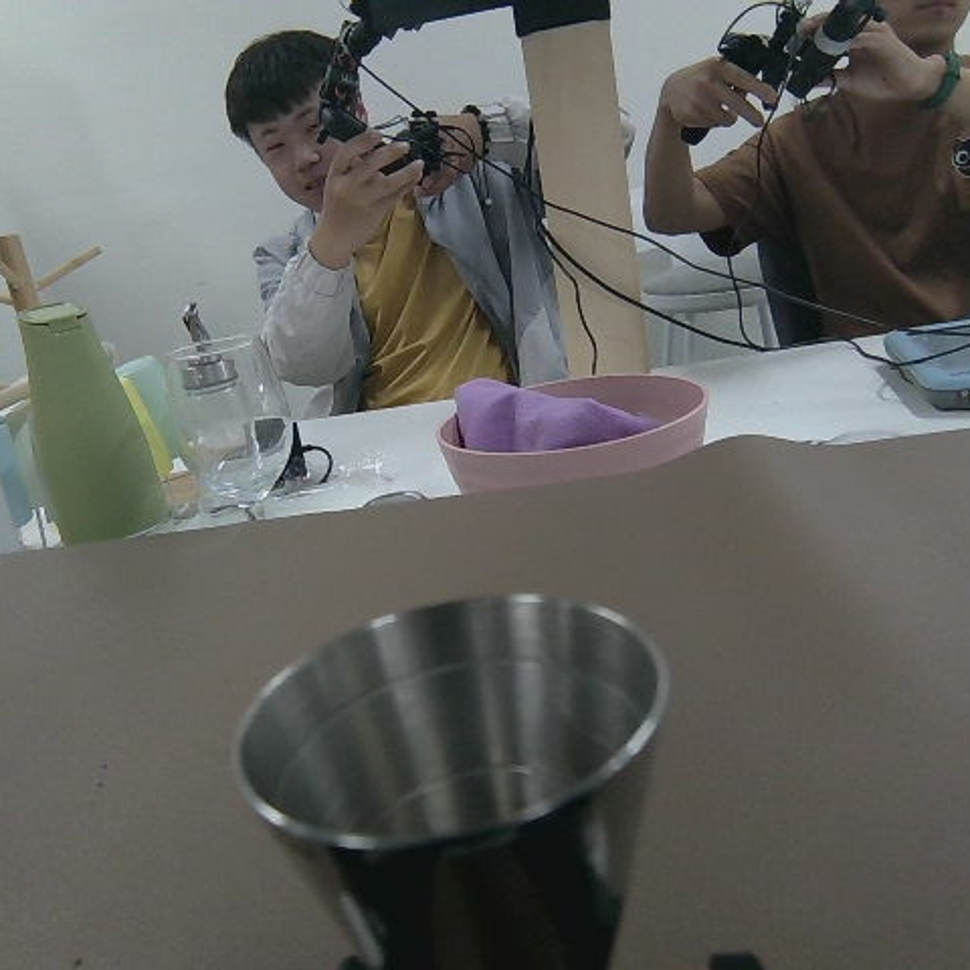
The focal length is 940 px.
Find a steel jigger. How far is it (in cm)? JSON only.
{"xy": [457, 777], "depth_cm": 12.7}
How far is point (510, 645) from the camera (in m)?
0.12
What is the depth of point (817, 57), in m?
1.02
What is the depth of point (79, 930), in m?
0.25
